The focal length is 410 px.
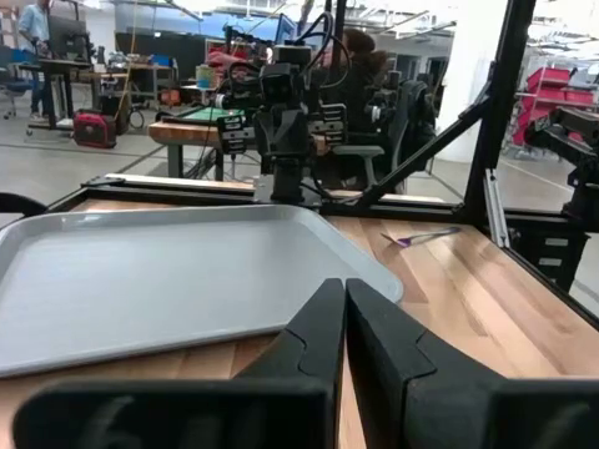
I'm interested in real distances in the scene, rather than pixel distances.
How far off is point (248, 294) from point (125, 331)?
137 mm

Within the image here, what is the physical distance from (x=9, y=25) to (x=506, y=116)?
20.070 feet

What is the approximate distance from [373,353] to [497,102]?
2.459 ft

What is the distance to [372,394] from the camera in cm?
7.8

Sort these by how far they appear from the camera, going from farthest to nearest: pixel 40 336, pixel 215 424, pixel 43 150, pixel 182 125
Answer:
pixel 43 150, pixel 182 125, pixel 40 336, pixel 215 424

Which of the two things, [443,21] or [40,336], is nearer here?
[40,336]

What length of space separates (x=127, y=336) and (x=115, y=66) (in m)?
5.745

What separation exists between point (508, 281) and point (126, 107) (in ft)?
18.707

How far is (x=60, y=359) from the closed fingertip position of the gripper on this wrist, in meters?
0.301

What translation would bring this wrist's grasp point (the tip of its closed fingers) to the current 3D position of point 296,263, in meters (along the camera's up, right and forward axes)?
(-0.034, -0.017, 0.450)

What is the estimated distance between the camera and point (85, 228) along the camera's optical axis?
61.1 cm

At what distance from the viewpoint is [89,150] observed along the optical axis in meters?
4.747

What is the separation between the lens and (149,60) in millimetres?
5281

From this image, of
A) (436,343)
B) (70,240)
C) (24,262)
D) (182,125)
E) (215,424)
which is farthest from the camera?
(182,125)

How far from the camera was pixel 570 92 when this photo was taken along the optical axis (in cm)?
476.9

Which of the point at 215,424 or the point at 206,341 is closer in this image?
the point at 215,424

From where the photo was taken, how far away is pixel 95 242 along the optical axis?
1.878 ft

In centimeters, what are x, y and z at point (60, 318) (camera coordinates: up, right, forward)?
(-9.3, -23.4, 40.0)

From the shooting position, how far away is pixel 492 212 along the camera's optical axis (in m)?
0.719

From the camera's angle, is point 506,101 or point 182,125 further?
point 182,125

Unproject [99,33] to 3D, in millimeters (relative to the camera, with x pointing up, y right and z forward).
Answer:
(2412, -2520, 5137)

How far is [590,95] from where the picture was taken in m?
4.689

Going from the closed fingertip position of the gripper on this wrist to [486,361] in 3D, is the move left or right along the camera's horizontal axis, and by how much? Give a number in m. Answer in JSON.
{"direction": "right", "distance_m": 0.169}

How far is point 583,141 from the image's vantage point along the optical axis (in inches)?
30.45

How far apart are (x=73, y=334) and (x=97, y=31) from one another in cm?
586.3

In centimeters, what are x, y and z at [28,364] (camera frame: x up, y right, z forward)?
(-10.7, -20.7, 31.0)

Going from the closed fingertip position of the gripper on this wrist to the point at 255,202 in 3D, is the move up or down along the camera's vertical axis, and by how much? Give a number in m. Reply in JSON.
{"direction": "up", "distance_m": 0.060}
